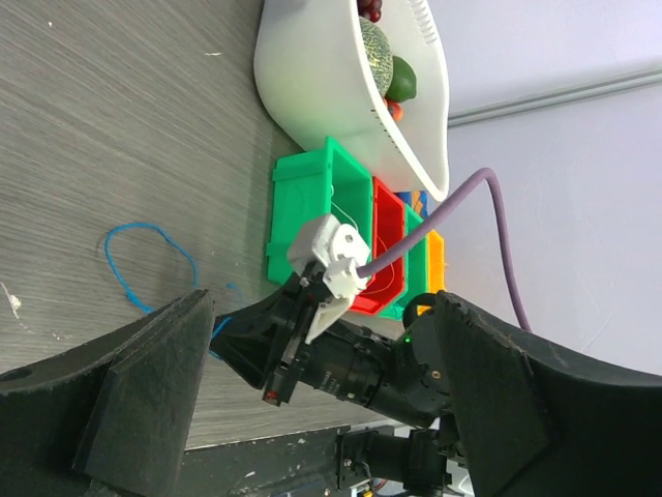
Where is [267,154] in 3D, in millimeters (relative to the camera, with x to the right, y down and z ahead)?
(-75, -111, 471)

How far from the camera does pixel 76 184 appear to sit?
11.02 inches

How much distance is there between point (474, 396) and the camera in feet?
0.364

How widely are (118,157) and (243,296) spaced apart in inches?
7.00

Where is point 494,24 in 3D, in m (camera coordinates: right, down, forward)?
(0.315, -0.437, 0.777)

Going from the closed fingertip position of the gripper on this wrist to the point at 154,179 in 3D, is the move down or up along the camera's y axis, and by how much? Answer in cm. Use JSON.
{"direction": "up", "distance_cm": 7.7}

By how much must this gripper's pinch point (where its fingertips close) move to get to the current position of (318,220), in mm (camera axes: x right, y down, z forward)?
(-6, -38, 111)

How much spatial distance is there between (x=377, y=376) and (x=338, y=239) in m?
0.110

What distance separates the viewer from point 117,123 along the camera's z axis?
310mm

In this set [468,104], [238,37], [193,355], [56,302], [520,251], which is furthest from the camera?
[468,104]

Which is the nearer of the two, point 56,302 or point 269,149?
point 56,302

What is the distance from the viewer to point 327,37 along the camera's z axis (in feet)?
1.261

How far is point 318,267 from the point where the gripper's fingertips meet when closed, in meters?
0.093

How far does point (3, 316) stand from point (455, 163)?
3.207ft

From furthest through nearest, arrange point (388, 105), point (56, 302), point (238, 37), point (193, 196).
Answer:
point (388, 105)
point (238, 37)
point (193, 196)
point (56, 302)

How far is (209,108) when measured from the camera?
0.397 m

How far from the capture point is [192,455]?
0.348 m

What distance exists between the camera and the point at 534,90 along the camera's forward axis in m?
0.943

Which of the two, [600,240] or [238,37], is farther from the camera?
[600,240]

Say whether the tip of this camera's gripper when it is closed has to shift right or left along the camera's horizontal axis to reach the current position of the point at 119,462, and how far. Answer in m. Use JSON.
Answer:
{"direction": "left", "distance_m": 0.041}

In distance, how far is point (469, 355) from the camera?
0.378 ft

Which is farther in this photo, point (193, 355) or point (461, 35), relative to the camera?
point (461, 35)

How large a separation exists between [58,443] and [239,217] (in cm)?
36.7

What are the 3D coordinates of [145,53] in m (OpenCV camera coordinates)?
(-0.156, -0.165, 0.336)

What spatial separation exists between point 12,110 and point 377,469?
594mm

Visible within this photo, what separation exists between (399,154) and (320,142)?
0.321 feet

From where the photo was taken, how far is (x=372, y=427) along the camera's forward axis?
664 mm
